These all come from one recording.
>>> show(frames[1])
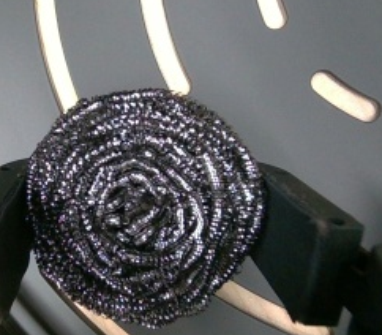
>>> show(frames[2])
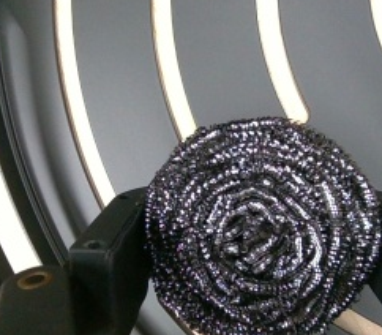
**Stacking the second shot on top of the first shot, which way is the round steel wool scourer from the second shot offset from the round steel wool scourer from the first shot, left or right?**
right

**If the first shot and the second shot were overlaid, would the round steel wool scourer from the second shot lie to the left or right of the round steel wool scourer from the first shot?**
right

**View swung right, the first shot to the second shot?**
no

